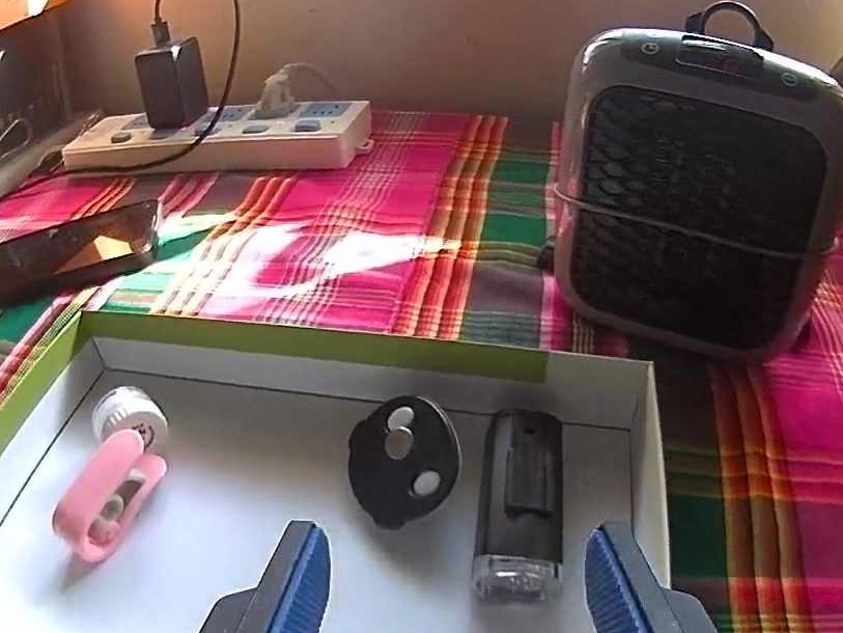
Q1. check: width of the black bike light < 4 centimetres? (Y/N)
A1. Y.

Q2. Which has the larger depth value, the black round disc or the phone?
A2. phone

Q3. How far is the grey heater at (701, 190) from the small white jar at (129, 416) in cm?
A3. 22.7

Q4. Distance from camera: which is greater, the small white jar or the charger?
A4. charger

Q5. How far from the camera would you say the pink clip is in cm?
A5. 19.9

